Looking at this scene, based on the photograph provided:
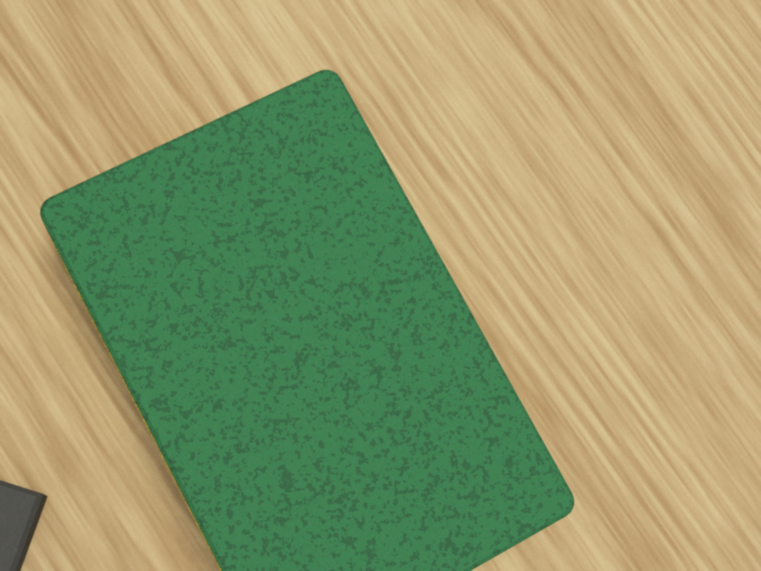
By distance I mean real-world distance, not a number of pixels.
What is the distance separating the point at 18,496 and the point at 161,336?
0.055 metres

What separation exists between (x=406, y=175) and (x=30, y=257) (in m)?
0.097

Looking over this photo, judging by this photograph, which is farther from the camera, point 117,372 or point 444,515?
point 117,372

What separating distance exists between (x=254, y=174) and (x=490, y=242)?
0.074 metres

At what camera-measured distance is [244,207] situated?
0.299 metres

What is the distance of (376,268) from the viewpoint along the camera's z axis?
299 millimetres

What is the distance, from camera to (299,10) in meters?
0.354

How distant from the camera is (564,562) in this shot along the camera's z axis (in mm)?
330

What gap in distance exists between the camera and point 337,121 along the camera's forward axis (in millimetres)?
305

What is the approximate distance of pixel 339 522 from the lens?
28.6 cm

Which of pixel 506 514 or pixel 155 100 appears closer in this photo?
pixel 506 514

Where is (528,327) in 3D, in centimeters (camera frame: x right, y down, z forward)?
(3.8, 1.1, 34.2)

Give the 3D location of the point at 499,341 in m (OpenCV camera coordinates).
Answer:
(0.030, 0.014, 0.341)

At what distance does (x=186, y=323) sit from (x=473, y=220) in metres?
0.090

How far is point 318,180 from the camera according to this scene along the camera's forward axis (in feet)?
0.990

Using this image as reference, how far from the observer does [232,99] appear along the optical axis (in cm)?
34.6
